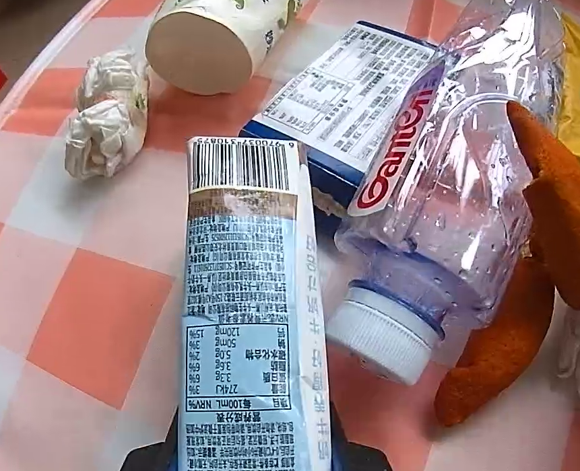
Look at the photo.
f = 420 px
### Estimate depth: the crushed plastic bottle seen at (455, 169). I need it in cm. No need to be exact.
I'd say 11 centimeters.

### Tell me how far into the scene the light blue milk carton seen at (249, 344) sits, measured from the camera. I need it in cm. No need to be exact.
Around 9 centimeters.

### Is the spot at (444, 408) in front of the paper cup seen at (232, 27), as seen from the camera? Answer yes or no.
yes

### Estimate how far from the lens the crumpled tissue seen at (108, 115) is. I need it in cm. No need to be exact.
I'd say 17 centimeters.

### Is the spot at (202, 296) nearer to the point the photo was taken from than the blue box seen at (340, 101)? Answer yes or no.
yes

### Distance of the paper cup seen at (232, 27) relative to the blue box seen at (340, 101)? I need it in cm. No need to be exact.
I'd say 6 centimeters.

